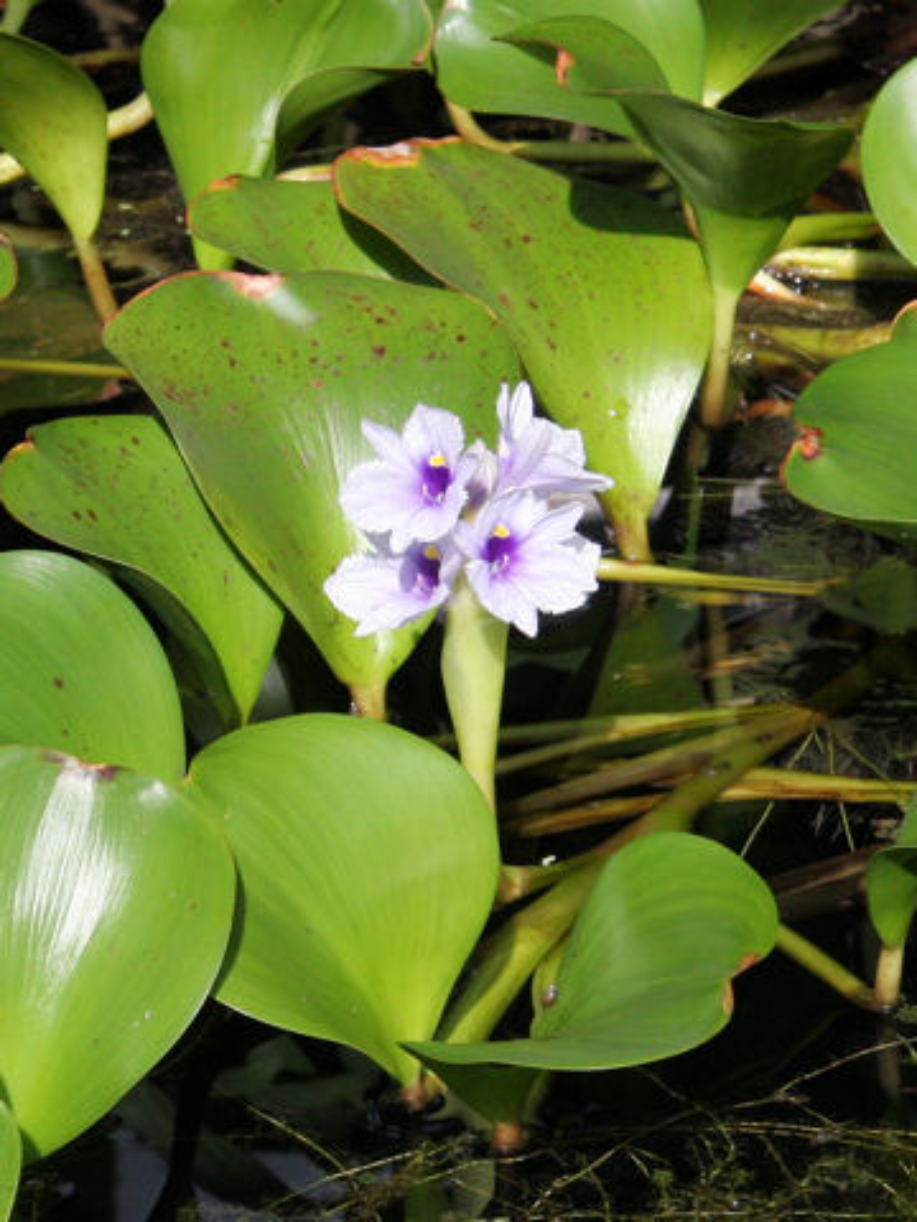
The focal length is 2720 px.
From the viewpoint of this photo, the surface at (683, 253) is 862 mm away.
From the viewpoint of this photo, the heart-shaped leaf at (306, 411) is 753 mm away.
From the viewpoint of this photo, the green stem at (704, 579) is 835 mm away.
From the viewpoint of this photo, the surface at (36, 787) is 643 mm away.
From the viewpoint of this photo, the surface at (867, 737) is 782 mm away.
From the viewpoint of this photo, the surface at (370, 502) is 653 mm away.
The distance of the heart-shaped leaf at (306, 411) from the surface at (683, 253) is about 168 mm.
